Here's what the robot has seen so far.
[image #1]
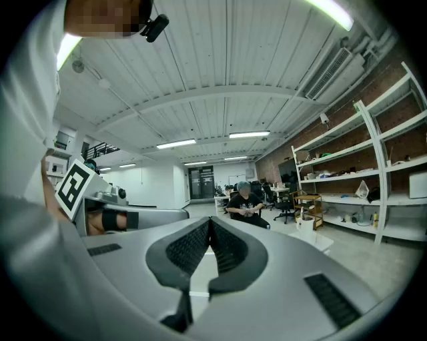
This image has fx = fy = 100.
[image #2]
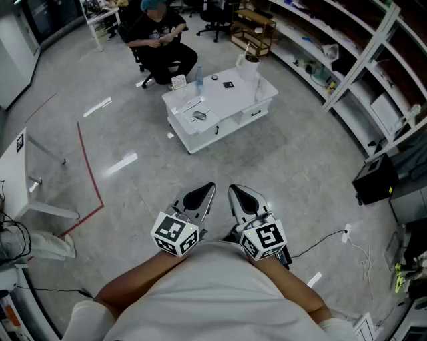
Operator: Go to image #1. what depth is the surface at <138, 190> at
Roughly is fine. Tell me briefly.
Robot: Looks like 443cm.
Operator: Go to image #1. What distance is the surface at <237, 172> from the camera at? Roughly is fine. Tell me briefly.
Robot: Roughly 522cm from the viewpoint.
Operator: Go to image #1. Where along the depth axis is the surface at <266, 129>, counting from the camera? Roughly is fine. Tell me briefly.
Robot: The camera is 312cm from the surface at <266, 129>.
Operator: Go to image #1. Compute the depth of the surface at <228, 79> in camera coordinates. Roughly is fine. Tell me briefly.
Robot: About 137cm from the camera.
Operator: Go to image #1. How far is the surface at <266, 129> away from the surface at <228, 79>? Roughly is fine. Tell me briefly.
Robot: That's roughly 237cm.
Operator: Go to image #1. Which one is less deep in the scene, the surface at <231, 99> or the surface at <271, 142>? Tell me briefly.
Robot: It's the surface at <231, 99>.
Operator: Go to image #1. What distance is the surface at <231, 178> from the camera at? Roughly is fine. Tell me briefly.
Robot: The camera is 518cm from the surface at <231, 178>.
